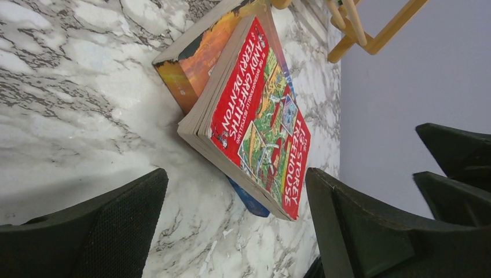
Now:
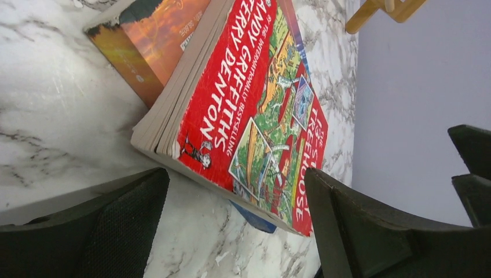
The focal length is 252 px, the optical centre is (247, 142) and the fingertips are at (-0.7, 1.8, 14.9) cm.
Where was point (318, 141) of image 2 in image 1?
[302, 146]
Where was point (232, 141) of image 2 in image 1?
[240, 134]
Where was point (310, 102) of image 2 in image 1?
[295, 114]
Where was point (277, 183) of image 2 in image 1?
[269, 171]
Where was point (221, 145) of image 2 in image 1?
[233, 136]
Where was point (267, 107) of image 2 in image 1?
[262, 115]
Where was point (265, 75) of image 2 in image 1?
[261, 93]
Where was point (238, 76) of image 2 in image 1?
[244, 92]
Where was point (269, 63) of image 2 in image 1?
[264, 84]
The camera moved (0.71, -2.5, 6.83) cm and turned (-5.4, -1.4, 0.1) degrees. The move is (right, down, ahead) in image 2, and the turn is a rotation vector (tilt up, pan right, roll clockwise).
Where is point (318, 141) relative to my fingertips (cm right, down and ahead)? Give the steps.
Same point in image 1: (302, 146)
Lens distortion: small
Corrected for the turn = (302, 146) rotated by (5.4, 1.4, -0.1) degrees = (309, 122)
Shift in y = 122 − 141 = -19 px
Pixels from centre = 122 − 142 = -20 px
Depth = (focal length × move down − pixels from centre × move ahead) ÷ shift = (252 × (-2.5) − (-20) × 6.83) ÷ (-19) = (-630 − (-136.6)) ÷ (-19) = -493.4 ÷ (-19) = 26.0 cm
Right of the camera = (x − centre x) × depth ÷ focal length = (318 − 247) × 26.0 ÷ 252 = 7.3 cm
Down from the camera = (y − centre y) × depth ÷ focal length = (141 − 142) × 26.0 ÷ 252 = -0.1 cm
Offset = (right, down, depth) − fingertips = (7.3, -0.1, 26.0) − (-0.7, 1.8, 14.9) = (8.0, -1.9, 11.1) cm
Between the fingers? no
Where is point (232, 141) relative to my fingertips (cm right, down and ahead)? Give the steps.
Same point in image 1: (240, 134)
Lens distortion: small
Corrected for the turn = (240, 134) rotated by (5.4, 1.4, -0.1) degrees = (246, 110)
Shift in y = 110 − 141 = -31 px
Pixels from centre = 110 − 142 = -32 px
Depth = (focal length × move down − pixels from centre × move ahead) ÷ shift = (252 × (-2.5) − (-32) × 6.83) ÷ (-31) = (-630 − (-218.56)) ÷ (-31) = -411.44 ÷ (-31) = 13.3 cm
Right of the camera = (x − centre x) × depth ÷ focal length = (232 − 247) × 13.3 ÷ 252 = -0.8 cm
Down from the camera = (y − centre y) × depth ÷ focal length = (141 − 142) × 13.3 ÷ 252 = -0.1 cm
Offset = (right, down, depth) − fingertips = (-0.8, -0.1, 13.3) − (-0.7, 1.8, 14.9) = (-0.1, -1.9, -1.6) cm
Between the fingers? no
